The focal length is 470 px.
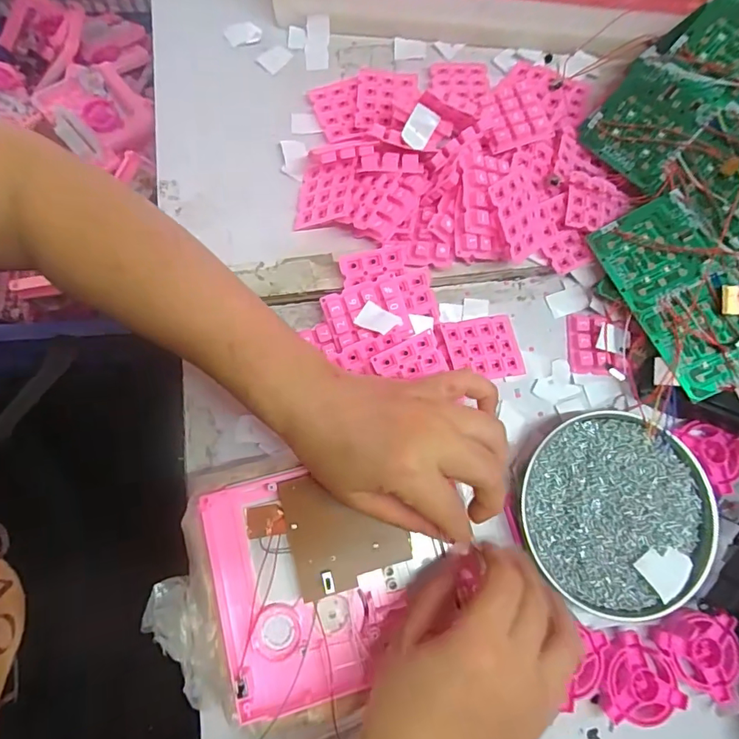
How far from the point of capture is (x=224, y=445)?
1.151 feet

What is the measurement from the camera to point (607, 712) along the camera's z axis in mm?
309

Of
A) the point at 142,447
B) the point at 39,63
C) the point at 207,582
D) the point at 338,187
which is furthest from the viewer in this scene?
the point at 39,63

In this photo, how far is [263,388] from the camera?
0.265 m

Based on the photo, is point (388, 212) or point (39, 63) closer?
point (388, 212)

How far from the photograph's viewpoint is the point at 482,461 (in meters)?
0.259

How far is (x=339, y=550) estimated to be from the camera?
30.0 cm

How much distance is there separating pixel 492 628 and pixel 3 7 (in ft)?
4.654

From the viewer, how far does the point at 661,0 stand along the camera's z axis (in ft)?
1.404

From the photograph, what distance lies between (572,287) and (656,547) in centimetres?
20.4

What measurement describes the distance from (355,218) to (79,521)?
0.332 meters

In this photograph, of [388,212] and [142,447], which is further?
[142,447]

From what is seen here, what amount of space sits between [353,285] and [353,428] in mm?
138

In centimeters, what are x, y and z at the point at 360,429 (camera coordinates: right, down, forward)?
(-0.5, 3.3, 25.6)

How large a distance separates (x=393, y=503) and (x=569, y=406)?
0.178 meters

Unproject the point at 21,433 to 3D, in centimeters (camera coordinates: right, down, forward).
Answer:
(-27.2, 5.0, 36.9)

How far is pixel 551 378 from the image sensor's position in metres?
0.371

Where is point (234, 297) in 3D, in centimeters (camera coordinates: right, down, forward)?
(-8.2, -4.3, 28.5)

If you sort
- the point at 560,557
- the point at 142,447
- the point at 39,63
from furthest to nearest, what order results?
1. the point at 39,63
2. the point at 142,447
3. the point at 560,557

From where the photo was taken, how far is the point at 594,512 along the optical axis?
34.1cm

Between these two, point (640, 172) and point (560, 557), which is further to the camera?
point (640, 172)

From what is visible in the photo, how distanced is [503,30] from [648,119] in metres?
0.161

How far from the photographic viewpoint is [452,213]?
35.3 cm
